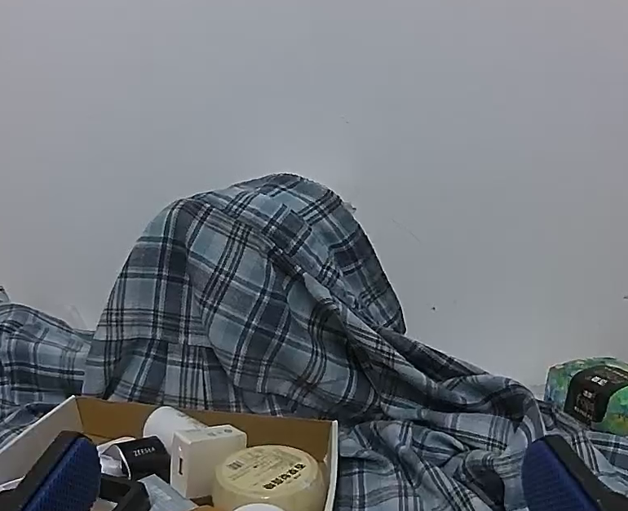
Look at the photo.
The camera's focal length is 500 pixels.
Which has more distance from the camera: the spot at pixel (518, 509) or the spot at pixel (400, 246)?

The spot at pixel (400, 246).

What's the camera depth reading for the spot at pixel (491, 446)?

Close to 34.3 cm.

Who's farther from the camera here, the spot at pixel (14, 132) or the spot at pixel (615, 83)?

The spot at pixel (14, 132), by depth.

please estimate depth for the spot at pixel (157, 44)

The spot at pixel (157, 44) sits about 55.3 cm away.

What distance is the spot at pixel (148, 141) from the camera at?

About 57.0 cm.

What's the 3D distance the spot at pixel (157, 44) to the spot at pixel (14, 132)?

Roughly 24.0 cm in a straight line.

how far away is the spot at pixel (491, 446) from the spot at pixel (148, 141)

That's roughly 49.1 cm.

